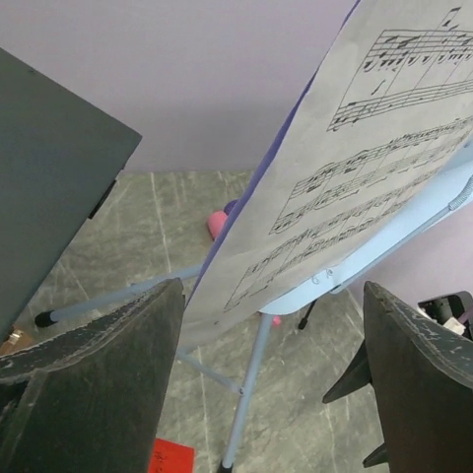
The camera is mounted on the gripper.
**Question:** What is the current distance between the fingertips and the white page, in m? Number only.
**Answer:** 0.088

